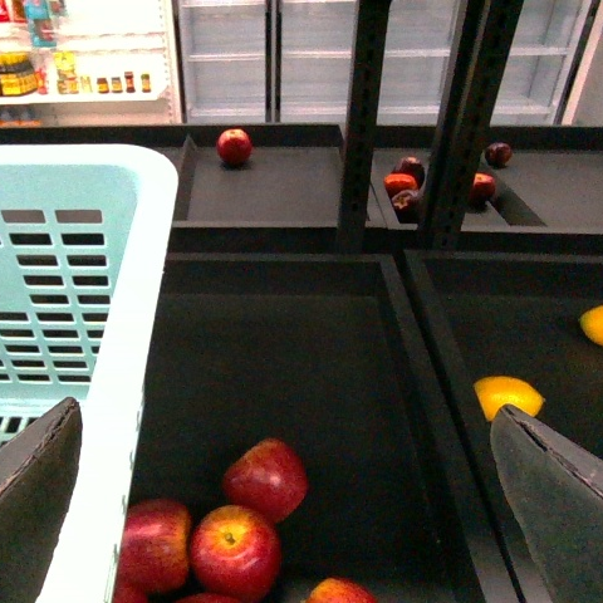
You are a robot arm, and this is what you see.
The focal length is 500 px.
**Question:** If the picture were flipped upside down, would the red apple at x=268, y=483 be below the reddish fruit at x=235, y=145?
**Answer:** no

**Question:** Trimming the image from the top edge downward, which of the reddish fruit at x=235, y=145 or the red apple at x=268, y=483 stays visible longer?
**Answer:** the red apple

